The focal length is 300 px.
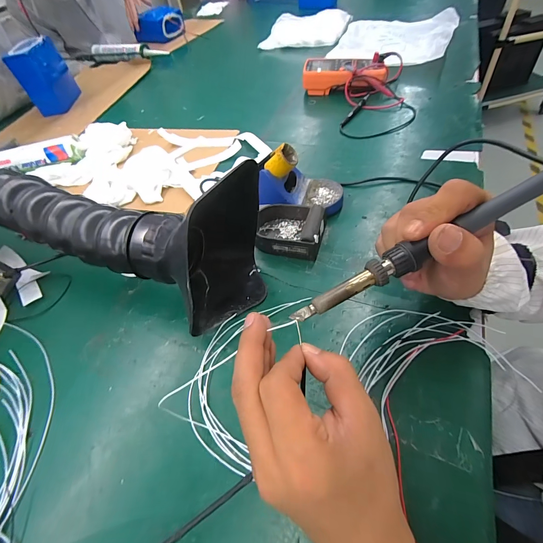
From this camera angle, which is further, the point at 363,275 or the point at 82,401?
the point at 82,401

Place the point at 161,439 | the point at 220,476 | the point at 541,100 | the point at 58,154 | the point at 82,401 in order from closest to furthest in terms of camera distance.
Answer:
the point at 220,476
the point at 161,439
the point at 82,401
the point at 58,154
the point at 541,100

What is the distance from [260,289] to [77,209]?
0.238 meters

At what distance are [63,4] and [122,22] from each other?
0.214 metres

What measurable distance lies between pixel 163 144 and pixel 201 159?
115mm

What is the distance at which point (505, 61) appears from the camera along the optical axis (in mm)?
1438

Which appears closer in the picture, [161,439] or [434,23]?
[161,439]

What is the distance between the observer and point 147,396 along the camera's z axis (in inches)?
12.45

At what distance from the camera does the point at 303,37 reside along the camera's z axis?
97.3cm

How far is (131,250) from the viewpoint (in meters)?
0.328

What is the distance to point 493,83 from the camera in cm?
150.6

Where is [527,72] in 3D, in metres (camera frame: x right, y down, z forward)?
(1.297, -1.008, 1.507)

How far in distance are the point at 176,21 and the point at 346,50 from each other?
2.099 ft

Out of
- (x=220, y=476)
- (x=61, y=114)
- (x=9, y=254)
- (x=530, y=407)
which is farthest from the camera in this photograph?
(x=61, y=114)

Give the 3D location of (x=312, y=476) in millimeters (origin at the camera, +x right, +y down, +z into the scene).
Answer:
(19, 95, 138)

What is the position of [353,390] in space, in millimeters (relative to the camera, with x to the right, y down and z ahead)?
(49, 71, 179)

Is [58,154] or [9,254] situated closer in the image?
[9,254]

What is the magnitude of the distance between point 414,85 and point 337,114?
7.73 inches

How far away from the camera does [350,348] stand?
31.9cm

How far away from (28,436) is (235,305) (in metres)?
0.251

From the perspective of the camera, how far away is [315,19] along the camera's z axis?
98.0 centimetres

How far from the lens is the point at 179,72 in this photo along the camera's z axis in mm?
889

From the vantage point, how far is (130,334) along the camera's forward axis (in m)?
0.369
